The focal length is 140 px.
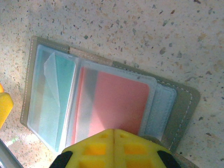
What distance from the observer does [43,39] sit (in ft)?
0.462

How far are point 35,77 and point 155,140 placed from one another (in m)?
0.130

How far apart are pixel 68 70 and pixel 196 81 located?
0.305ft

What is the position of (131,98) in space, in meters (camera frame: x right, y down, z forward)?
(0.012, 0.009, 0.091)

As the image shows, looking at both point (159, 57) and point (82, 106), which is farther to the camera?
point (82, 106)

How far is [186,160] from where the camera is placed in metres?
0.081

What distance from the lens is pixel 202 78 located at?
74mm

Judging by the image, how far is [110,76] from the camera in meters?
0.097

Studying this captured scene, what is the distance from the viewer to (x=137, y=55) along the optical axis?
0.091m

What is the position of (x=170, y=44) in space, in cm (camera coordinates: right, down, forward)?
(3.5, -2.4, 8.0)

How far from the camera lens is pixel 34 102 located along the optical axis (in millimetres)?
146

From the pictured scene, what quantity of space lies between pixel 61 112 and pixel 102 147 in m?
0.067

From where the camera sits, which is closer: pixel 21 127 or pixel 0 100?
pixel 0 100

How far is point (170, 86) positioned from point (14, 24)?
0.635 feet

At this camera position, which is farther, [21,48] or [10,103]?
[21,48]

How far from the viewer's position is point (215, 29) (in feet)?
0.227

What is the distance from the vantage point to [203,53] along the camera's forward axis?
73 mm
